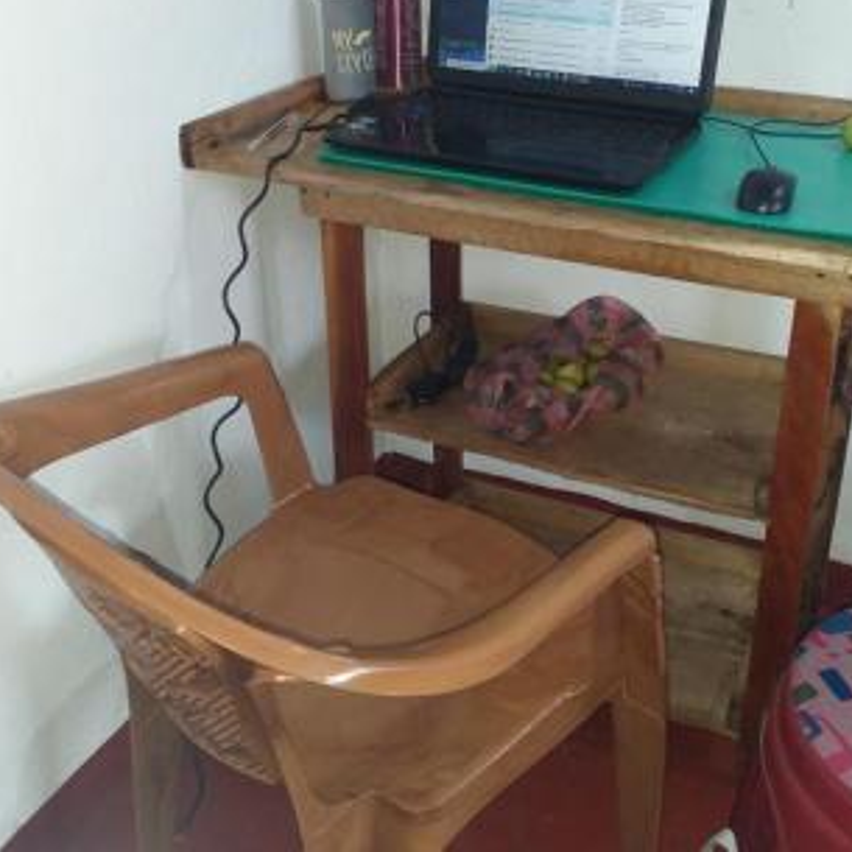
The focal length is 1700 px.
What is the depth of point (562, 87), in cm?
197.2
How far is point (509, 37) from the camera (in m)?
1.994
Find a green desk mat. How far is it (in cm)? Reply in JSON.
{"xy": [719, 177], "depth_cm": 181.5}
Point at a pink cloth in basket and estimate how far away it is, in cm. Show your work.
Location: (565, 342)
Endpoints: (470, 414), (655, 331)
Span in the image = sqrt((655 - 470)^2 + (414 - 331)^2) = 203 px
True span ≈ 23.9 cm
Depth = focal length * true span / span in the image = 1700 * 23.9 / 203 = 200.1 cm
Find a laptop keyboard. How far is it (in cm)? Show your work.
Location: (515, 138)
Endpoints: (333, 129), (671, 152)
Span in the image = sqrt((671 - 333)^2 + (152 - 129)^2) = 339 px
True span ≈ 37.3 cm
Depth = focal length * true span / span in the image = 1700 * 37.3 / 339 = 187.1 cm
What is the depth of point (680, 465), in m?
1.929
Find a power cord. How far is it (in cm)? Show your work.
Location: (216, 428)
Endpoints: (177, 831), (283, 115)
Span in the image = sqrt((283 - 177)^2 + (831 - 115)^2) = 724 px
True span ≈ 84.8 cm
Depth = focal length * true span / span in the image = 1700 * 84.8 / 724 = 199.1 cm
